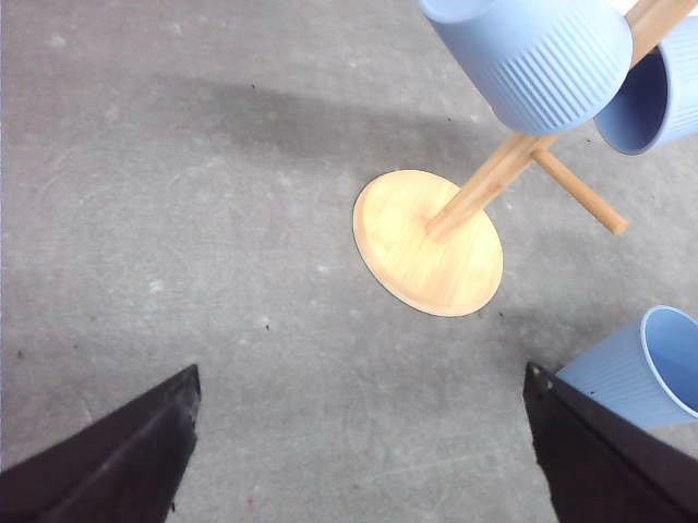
Input: What's the distance to the spot at pixel [496, 402] from the camera position (inches)? Just the number.
Output: 15.8
Input: Depth difference? the spot at pixel [352, 97] vs. the spot at pixel [50, 174]. (in inches) Just the number.
Output: 6.9
Input: Is the spot at pixel [447, 161] more remote from the camera than the spot at pixel [320, 369]? Answer yes or no.
Output: yes
Input: Between the spot at pixel [184, 455] and the spot at pixel [73, 230], which is at greater depth?
Output: spot at pixel [73, 230]
